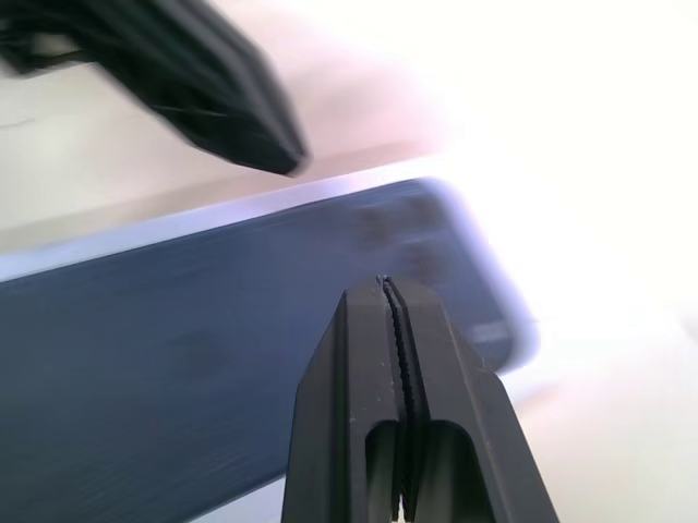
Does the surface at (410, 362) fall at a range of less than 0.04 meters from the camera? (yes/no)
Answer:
No
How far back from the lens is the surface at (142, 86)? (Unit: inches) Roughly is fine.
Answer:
5 inches.
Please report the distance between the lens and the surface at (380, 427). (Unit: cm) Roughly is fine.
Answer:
It's about 6 centimeters away.
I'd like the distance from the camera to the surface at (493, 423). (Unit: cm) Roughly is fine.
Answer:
Looks like 6 centimeters.
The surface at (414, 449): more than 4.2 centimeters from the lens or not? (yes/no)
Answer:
Yes
